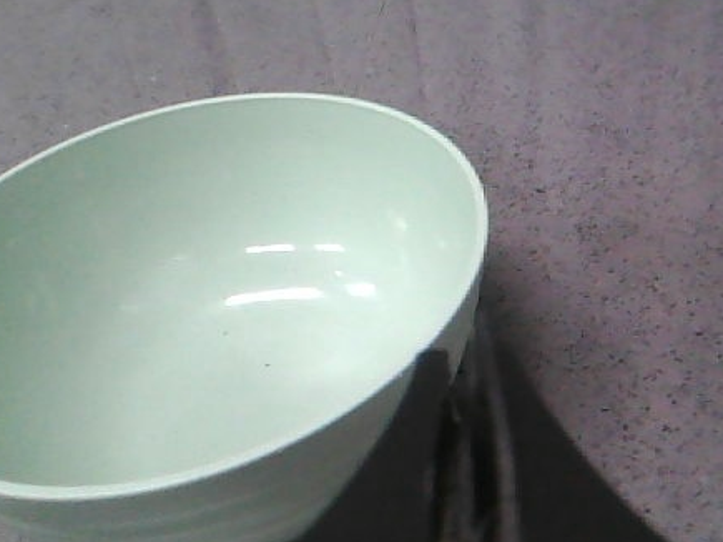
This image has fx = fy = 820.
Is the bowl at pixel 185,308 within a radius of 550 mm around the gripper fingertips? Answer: Yes
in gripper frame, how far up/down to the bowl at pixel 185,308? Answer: Down: 106 mm
